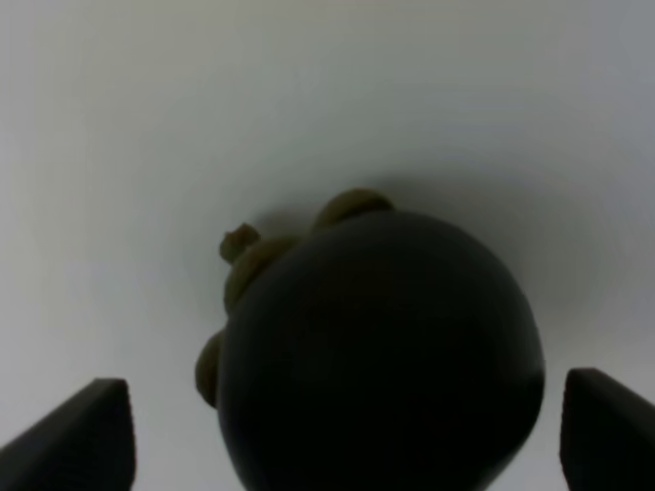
Camera frame question: should the TCP go up or down to point at the dark green round fruit seen at (x=379, y=349)? Answer in a sentence. -> Go up to aim at the dark green round fruit seen at (x=379, y=349).
the depth at the dark green round fruit seen at (x=379, y=349)? Tell me briefly. -> 0.108 meters.
Determine the left-right offset of the dark green round fruit seen at (x=379, y=349) from the fingertips. Answer in a sentence. -> I'd say 0.004 meters right.
